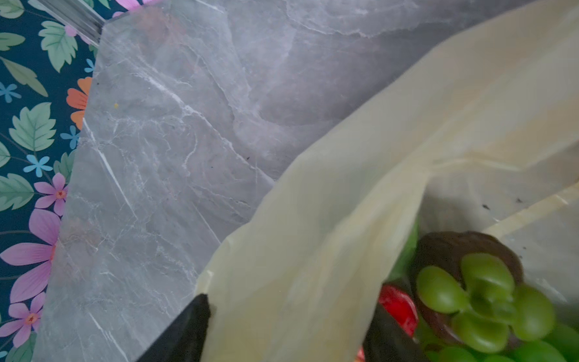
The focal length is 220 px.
Report the depth value at the spot at <212, 97>. A rough figure will do. Answer in a sentence. -> I'd say 0.26 meters.
Straight-line distance, the spot at <354, 48> to the spot at <58, 202>? A rough figure will do. Answer in a sentence. -> My estimate is 0.50 meters.
Which one's further back, the spot at <354, 48> or the spot at <58, 202>? Answer in a sentence. -> The farther one is the spot at <58, 202>.
